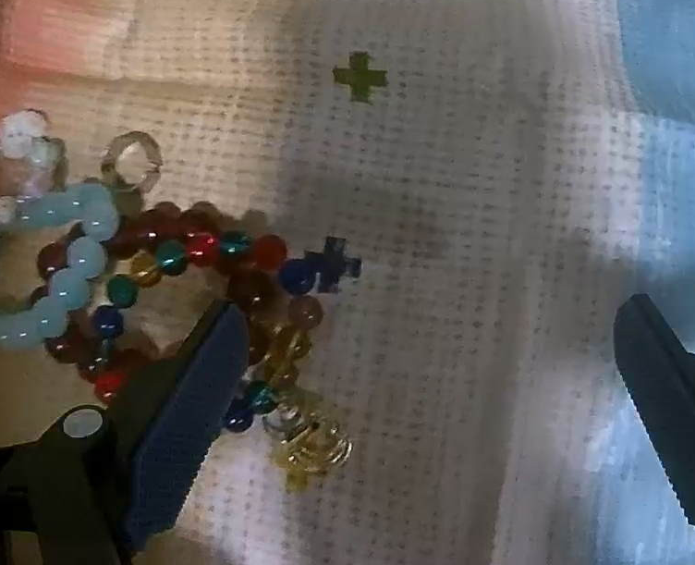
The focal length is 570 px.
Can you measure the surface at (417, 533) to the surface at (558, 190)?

10.1 cm

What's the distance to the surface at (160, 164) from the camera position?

16.7 cm

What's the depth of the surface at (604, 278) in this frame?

14.2 cm

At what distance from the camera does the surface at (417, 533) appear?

13.9 cm

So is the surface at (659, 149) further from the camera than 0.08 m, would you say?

yes

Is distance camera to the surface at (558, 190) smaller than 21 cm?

yes

